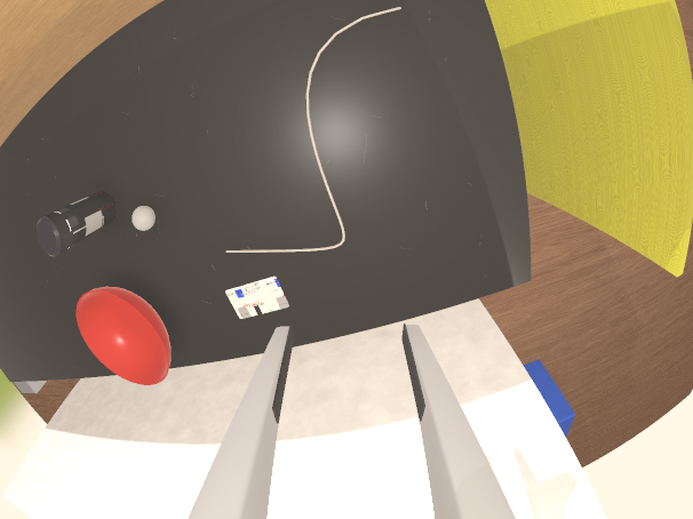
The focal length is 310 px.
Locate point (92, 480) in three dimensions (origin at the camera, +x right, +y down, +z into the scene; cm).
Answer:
(-70.1, 61.4, 50.1)

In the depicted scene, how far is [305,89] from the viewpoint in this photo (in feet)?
1.086

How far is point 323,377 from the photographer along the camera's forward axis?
737mm

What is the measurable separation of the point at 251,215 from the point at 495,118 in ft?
1.133

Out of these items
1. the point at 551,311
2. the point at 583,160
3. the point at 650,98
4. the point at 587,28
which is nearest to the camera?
the point at 650,98

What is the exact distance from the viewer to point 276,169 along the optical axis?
371 millimetres

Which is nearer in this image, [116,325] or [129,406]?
[116,325]

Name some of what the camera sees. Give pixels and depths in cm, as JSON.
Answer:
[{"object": "ball", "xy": [143, 217], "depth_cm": 35.9}, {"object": "bowl", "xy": [125, 334], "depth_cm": 47.3}, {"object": "card", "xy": [257, 297], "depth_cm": 44.6}]

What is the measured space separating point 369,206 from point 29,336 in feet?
3.032

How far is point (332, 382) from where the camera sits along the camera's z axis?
714 millimetres

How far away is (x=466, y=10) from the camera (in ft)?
0.932

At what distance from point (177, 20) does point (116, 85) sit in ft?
0.418

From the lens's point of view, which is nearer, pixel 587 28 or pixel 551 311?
pixel 587 28

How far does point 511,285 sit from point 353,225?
0.881 feet

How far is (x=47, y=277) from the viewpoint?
0.432 m

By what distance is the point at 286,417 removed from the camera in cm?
64.4

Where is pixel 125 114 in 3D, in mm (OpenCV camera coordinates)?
(-309, -200, 327)

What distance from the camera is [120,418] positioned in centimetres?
73.1
